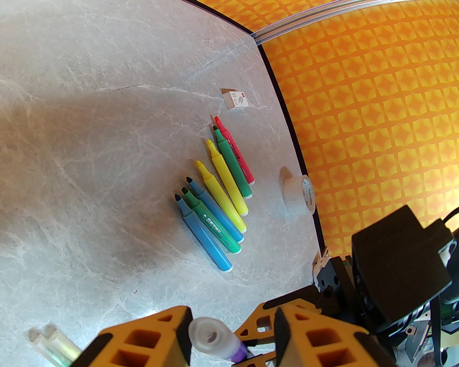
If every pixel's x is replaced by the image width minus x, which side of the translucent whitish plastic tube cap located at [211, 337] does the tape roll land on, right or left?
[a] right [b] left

b

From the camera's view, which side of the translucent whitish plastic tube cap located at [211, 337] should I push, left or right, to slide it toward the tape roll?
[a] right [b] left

b

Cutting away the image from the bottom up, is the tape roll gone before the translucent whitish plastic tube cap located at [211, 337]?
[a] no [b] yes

a

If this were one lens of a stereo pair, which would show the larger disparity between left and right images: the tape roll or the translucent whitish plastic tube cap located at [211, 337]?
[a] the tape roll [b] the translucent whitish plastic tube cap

b

